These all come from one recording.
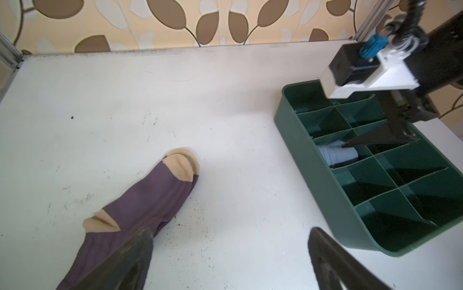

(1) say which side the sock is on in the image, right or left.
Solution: Left
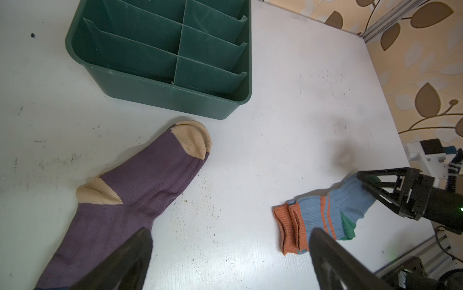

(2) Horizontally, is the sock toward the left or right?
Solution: Left
